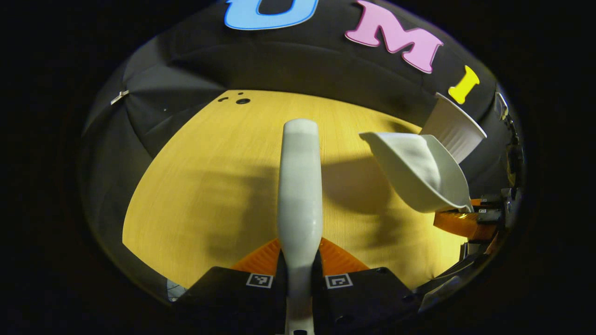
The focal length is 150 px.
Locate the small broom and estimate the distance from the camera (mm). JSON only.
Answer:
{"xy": [300, 186], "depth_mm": 114}

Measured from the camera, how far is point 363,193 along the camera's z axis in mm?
264

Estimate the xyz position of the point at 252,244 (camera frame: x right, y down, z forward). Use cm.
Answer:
(-6.6, 12.2, 18.4)

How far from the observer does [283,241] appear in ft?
0.329

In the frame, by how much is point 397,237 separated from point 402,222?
39 mm

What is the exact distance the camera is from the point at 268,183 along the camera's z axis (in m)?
0.254

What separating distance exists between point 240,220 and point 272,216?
52 mm

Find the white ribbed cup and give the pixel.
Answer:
[453,128]

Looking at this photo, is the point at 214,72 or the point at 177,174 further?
the point at 214,72

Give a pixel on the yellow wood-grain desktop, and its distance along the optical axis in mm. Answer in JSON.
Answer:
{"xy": [209, 176], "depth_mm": 252}

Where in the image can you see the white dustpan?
[421,170]

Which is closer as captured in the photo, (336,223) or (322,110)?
(336,223)

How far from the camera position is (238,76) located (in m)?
0.456

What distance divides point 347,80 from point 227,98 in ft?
1.516

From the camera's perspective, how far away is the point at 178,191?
0.225 meters

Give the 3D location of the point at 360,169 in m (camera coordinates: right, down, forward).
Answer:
(0.137, -0.004, 0.302)

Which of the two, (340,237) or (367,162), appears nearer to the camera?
(340,237)

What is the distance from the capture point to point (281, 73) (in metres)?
0.442

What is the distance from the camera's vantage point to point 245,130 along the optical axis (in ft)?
1.131

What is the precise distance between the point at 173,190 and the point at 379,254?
1.352ft

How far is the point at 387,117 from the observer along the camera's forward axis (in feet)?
1.608
